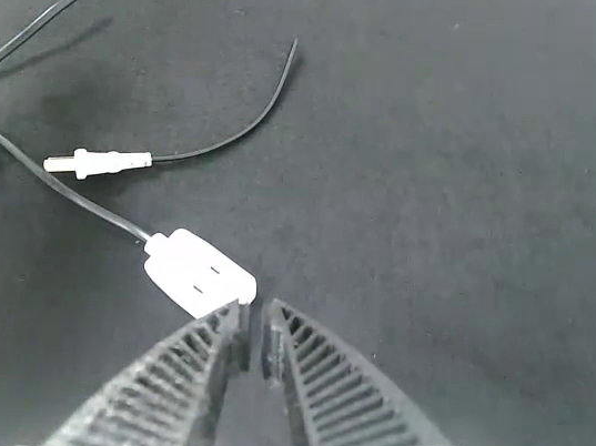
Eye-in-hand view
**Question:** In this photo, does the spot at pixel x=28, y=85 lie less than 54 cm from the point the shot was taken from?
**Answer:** yes

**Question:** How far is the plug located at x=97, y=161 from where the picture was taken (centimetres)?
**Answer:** The camera is 25.5 cm from the plug located at x=97, y=161.

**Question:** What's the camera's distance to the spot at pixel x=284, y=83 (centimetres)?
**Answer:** Close to 29.8 cm.

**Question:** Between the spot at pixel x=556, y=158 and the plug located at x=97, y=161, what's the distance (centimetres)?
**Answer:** Somewhere around 24.8 cm.

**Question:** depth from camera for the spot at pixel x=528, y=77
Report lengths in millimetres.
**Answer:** I'd say 308 mm.

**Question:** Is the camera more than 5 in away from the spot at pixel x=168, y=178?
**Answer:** yes

